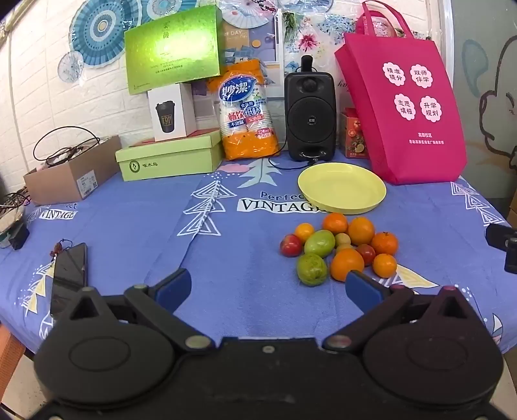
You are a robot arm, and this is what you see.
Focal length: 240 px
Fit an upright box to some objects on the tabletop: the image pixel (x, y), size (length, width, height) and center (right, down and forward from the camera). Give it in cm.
- orange fruit: [385, 265]; [3.3, 2.3, 2.7]; [16.1, 7.7, 27.6] cm
- green fruit: [312, 270]; [3.5, 3.3, 2.8]; [6.6, 7.7, 28.8] cm

